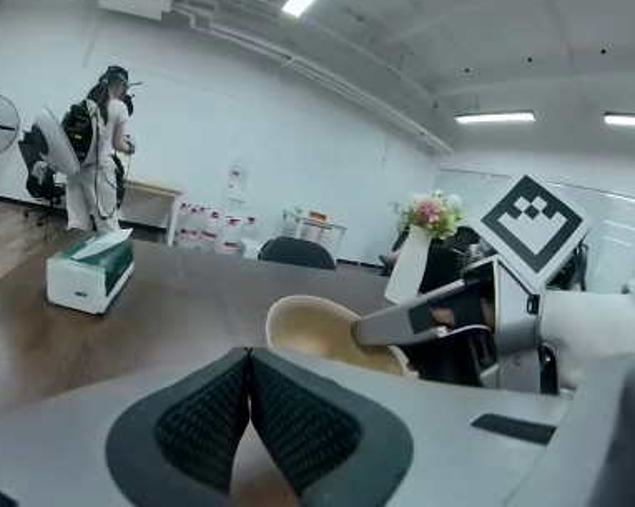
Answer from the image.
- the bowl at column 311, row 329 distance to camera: 24 centimeters
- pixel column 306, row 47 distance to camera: 298 centimeters
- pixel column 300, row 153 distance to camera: 352 centimeters
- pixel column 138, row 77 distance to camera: 208 centimeters
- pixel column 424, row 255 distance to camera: 76 centimeters
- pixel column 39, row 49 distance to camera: 120 centimeters
